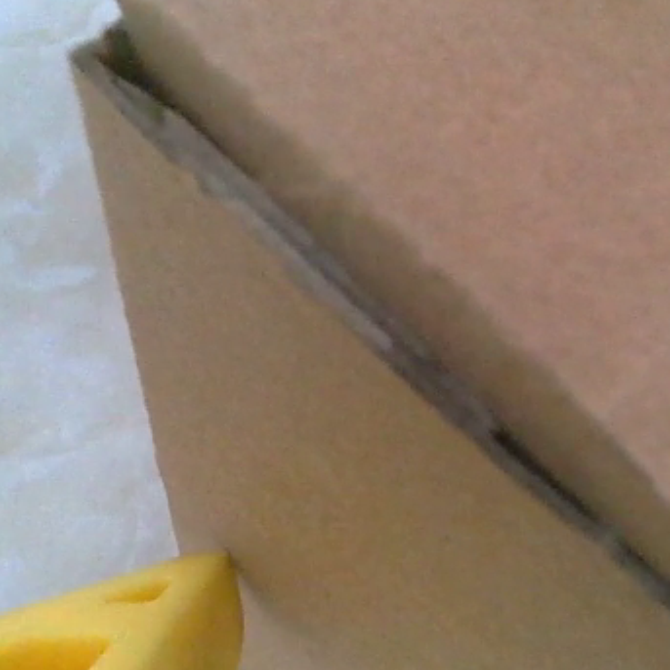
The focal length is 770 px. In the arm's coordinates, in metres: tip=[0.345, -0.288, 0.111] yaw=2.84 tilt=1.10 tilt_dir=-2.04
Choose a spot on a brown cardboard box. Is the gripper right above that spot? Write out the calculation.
Brown cardboard box: pixel (551, 217)
Where the gripper would land: (442, 597)
Error right in the image ≈ -0.018 m (measured in the arm's xy plane; from this camera angle, the point appears right of the landing spot)
Error up in the image ≈ -0.002 m
Image right, in the arm's axes = (cos(yaw), sin(yaw)) = (cos(2.84), sin(2.84)) = (-0.955, 0.297)
Image up, in the arm's axes = (-sin(yaw), cos(yaw)) = (-0.297, -0.955)
Move = error right × image right + error up × image up = -0.018 × (-0.955, 0.297) + (-0.002) × (-0.297, -0.955) = (0.018, -0.003) m
New position = tip + move = (0.345, -0.288) + (0.018, -0.003) = (0.363, -0.291) m
Distance to move = √(0.018² + (-0.003)²) = 0.018 m
Lined up (within 0.02 m)? 0.018 < 0.02, so yes
